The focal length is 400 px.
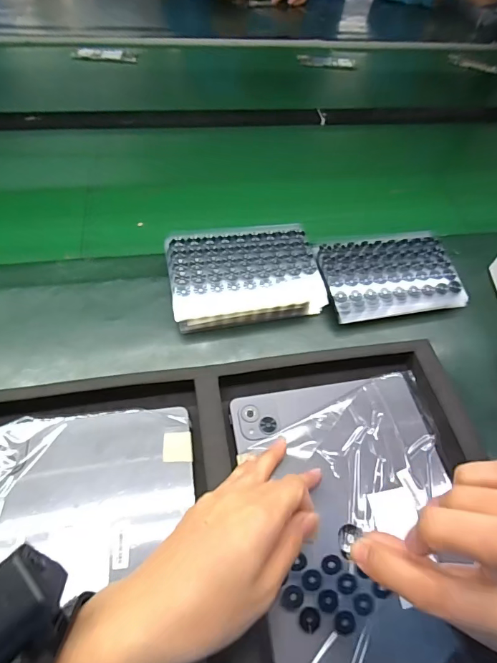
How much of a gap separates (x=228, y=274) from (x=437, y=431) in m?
0.242

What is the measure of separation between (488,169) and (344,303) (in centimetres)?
111.8

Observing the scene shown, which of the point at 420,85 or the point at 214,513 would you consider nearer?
the point at 214,513

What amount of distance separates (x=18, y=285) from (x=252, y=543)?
1.196 feet

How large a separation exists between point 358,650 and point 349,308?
28.4 centimetres

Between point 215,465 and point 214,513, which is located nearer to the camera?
point 214,513

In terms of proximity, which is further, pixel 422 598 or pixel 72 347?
pixel 72 347

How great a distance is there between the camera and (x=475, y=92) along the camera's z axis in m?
1.154

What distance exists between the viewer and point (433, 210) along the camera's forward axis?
1379mm

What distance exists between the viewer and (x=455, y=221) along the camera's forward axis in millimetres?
1349

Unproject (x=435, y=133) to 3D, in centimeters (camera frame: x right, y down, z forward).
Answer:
(58.5, -62.1, 126.0)

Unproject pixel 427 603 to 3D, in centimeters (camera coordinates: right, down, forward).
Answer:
(7.7, 11.6, 17.2)

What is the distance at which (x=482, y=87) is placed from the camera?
1.137 m

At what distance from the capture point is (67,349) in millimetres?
406

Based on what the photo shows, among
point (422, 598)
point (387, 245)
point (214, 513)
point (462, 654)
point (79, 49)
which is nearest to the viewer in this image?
point (422, 598)

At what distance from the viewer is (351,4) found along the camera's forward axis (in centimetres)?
123.3

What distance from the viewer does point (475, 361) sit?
42.1 cm

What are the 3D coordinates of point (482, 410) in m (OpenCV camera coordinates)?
(0.233, 0.079, 0.401)

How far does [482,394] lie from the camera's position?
406 millimetres

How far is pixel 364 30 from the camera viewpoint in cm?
124.2

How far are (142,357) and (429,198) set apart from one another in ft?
4.271

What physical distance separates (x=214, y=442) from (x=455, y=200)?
4.394 feet

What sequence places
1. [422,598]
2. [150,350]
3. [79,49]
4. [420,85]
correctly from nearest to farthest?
[422,598]
[150,350]
[79,49]
[420,85]
